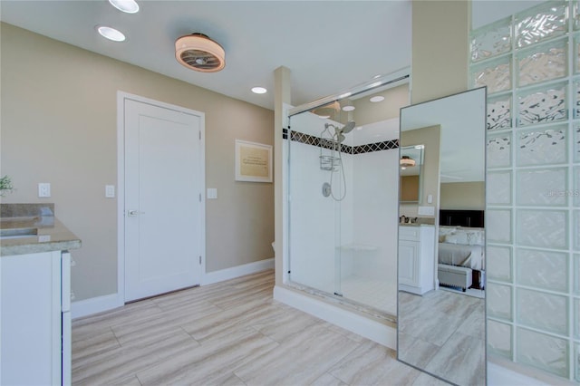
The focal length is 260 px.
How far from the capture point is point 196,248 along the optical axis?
310 cm

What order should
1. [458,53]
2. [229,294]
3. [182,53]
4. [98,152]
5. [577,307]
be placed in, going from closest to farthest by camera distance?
1. [577,307]
2. [458,53]
3. [182,53]
4. [98,152]
5. [229,294]

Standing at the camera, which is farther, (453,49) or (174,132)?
(174,132)

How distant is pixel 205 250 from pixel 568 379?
3.10 metres

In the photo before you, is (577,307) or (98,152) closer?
(577,307)

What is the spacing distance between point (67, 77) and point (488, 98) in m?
3.28

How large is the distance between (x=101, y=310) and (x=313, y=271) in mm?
2118

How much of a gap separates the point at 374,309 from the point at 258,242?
2.09 m

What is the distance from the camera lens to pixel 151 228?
2.77 meters

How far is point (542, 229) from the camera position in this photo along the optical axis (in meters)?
1.35

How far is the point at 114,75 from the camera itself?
2.52 metres

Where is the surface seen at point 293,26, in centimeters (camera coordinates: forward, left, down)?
(204, -3, -133)

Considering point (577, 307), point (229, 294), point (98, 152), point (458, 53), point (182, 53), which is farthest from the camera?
point (229, 294)

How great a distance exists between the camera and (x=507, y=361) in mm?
1404

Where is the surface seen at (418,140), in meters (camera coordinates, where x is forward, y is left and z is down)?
(1.71, -0.86, -0.35)

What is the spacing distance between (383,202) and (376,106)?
123 centimetres

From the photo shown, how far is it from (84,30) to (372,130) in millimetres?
3068

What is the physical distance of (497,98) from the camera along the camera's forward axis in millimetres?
1496

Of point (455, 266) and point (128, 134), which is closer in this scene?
point (455, 266)

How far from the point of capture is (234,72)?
2.75 meters

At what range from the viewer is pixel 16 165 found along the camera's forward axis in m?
2.05

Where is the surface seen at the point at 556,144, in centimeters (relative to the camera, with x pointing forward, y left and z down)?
(132, -137, -25)

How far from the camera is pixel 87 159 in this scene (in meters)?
2.37
